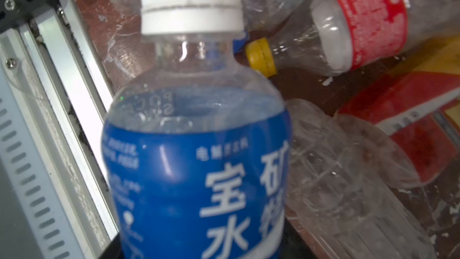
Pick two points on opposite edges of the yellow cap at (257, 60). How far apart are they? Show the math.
Physical size ≈ 1.8 cm
Edges: (249, 63), (272, 55)
Apparent size = √((272 − 249)² + (63 − 55)²) = 24 px
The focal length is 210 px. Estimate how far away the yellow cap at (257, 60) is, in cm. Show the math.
Distance from the camera = focal length × physical size ÷ apparent size = 210 × 1.8 ÷ 24 = 15.8 cm
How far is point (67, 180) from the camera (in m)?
0.205
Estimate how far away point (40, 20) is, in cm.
20.6
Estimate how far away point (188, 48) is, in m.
0.064
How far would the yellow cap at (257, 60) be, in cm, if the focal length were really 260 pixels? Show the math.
Distance from the camera = focal length × physical size ÷ apparent size = 260 × 1.8 ÷ 24 = 19.5 cm
